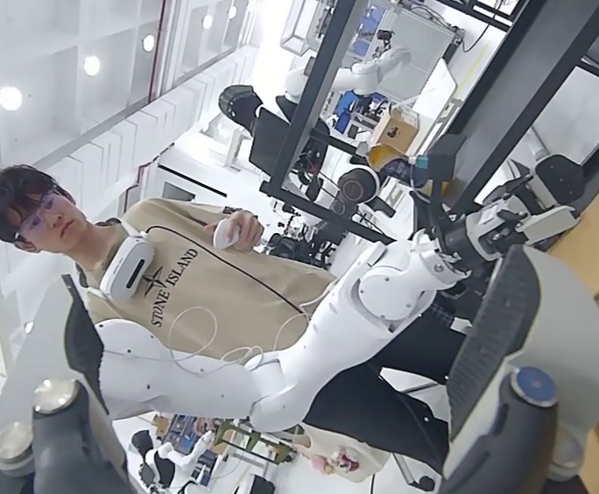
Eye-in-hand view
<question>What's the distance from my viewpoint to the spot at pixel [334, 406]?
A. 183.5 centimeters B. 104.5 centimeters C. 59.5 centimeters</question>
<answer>B. 104.5 centimeters</answer>
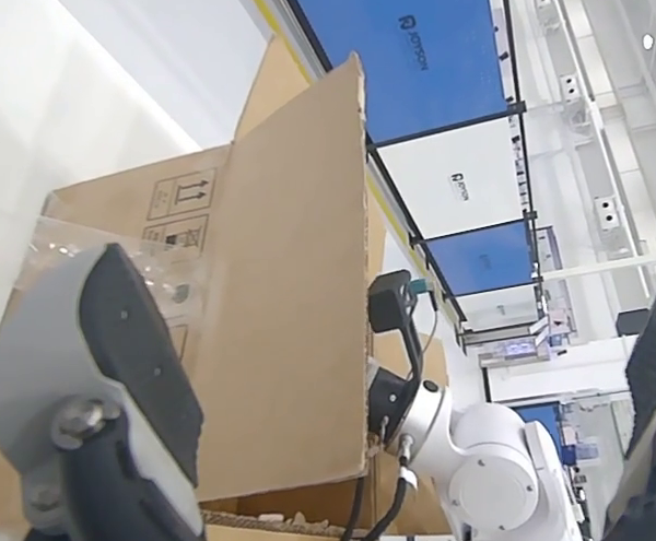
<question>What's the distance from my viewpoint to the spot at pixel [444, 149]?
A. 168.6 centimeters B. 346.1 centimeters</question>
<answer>B. 346.1 centimeters</answer>
